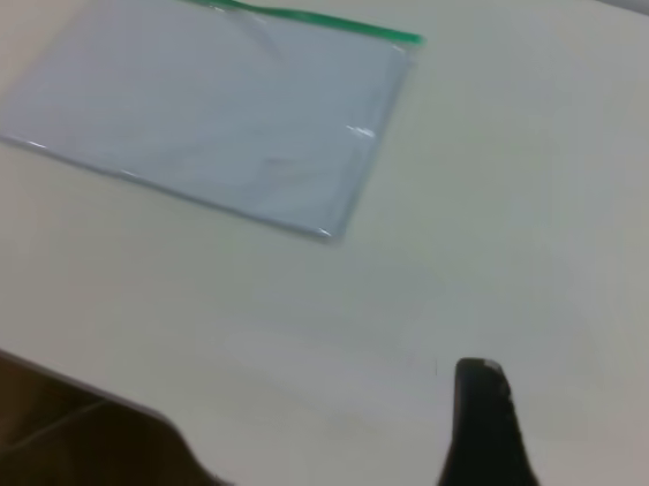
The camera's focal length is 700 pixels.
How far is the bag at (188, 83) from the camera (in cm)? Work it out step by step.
Physical size ≈ 31.9 cm
Edge pixels: (52, 42), (380, 141)
Apparent size = √((380 − 52)² + (141 − 42)²) = 343 px
Depth = focal length × physical size ÷ apparent size = 700 × 31.9 ÷ 343 = 65.1 cm
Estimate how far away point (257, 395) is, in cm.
48.6
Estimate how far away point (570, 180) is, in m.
0.603
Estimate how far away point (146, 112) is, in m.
0.616
